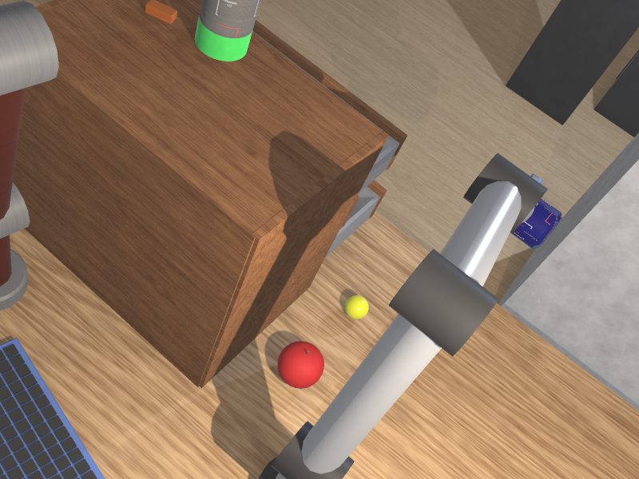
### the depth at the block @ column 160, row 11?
roughly 99.5 centimeters

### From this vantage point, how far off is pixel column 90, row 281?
roughly 114.9 centimeters

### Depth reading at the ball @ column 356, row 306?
roughly 125.7 centimeters

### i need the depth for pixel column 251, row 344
roughly 119.3 centimeters

